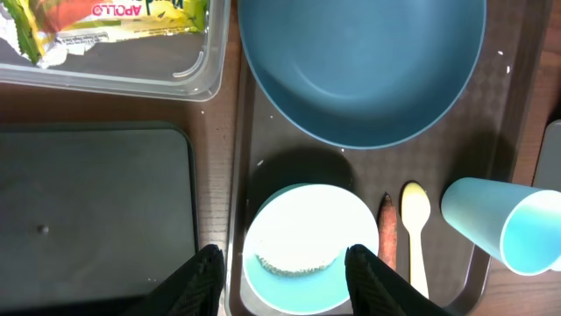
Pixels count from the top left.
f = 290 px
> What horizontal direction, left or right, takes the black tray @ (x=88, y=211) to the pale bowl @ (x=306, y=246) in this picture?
Right
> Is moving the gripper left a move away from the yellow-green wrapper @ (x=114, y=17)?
Nope
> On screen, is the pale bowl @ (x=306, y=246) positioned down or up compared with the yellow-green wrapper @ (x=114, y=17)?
Down
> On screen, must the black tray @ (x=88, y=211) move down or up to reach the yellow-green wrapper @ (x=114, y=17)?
Up
